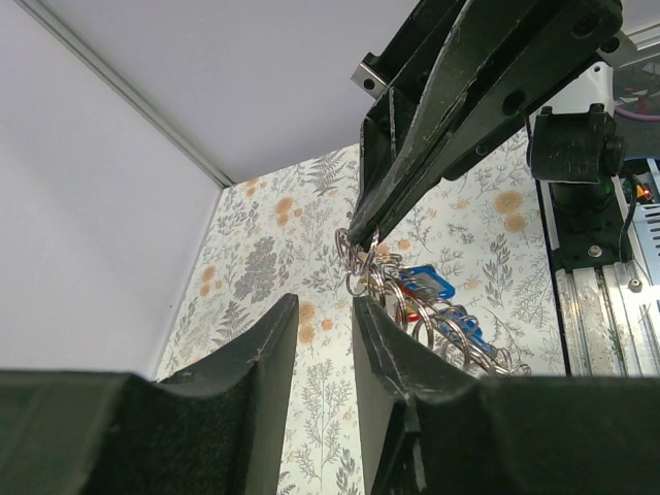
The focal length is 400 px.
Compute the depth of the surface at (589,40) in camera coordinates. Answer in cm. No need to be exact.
It's 14 cm away.
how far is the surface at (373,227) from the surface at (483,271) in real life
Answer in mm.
Close to 420 mm.
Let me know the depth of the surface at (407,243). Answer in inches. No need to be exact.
Close to 25 in.
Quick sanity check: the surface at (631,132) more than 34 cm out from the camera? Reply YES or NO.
YES
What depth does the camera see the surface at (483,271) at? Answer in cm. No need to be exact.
Roughly 54 cm from the viewpoint.
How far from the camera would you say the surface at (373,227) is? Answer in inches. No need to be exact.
It's 6 in away.
